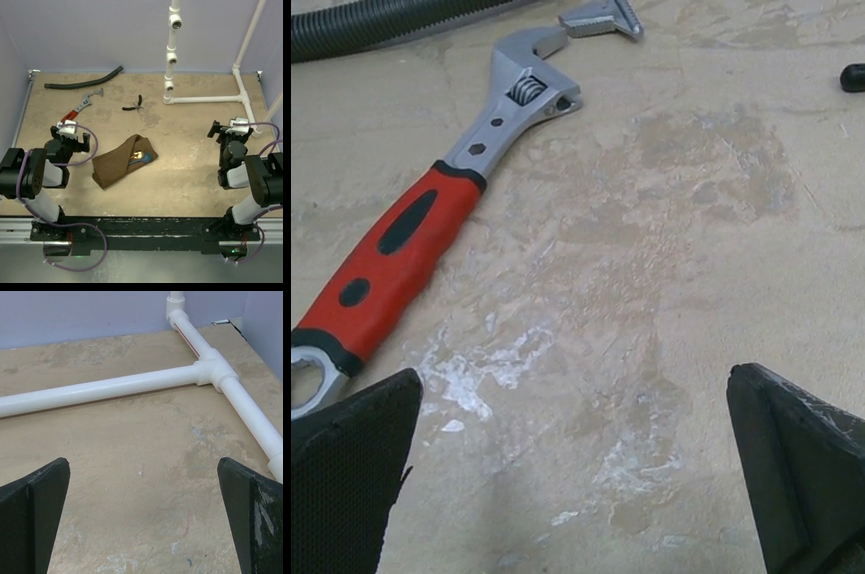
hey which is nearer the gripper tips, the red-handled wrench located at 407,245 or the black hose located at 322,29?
the red-handled wrench
